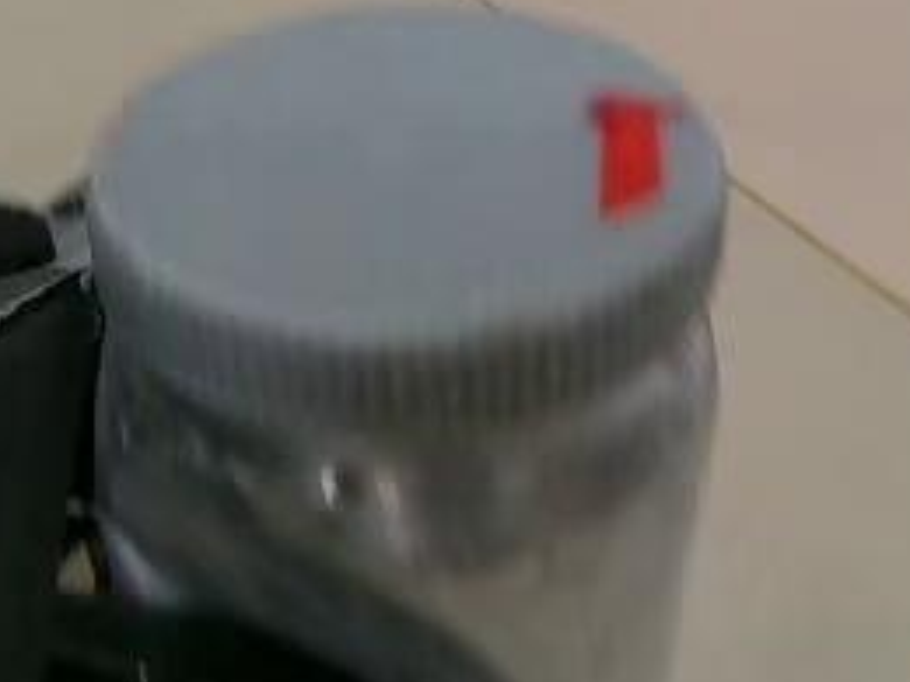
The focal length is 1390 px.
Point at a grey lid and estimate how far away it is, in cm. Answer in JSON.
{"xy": [355, 218], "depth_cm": 9.4}
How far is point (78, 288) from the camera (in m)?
0.097
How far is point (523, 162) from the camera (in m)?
0.099
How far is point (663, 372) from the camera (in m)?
0.094
